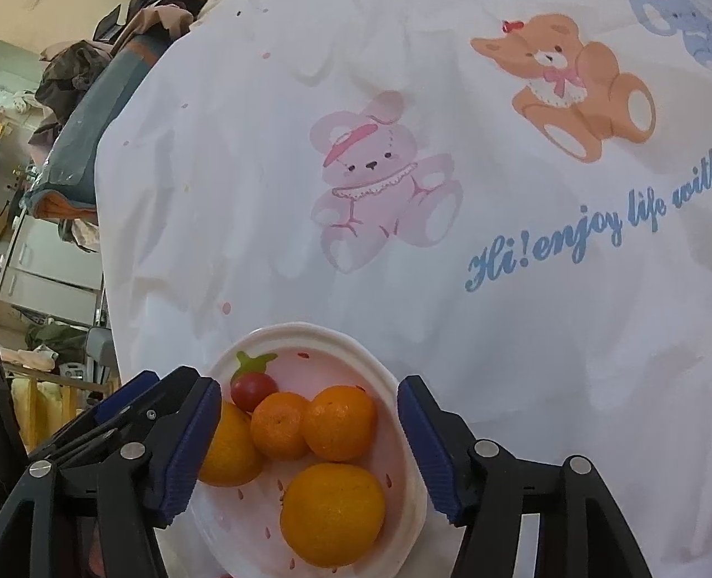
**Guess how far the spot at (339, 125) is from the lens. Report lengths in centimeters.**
26.6

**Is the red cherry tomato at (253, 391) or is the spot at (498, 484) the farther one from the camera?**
red cherry tomato at (253, 391)

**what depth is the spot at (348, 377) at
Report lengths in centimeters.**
19.9

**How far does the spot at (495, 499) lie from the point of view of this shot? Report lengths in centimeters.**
6.0

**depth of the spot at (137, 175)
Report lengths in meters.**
0.362

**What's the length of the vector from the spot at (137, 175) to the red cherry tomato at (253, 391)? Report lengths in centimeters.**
33.9

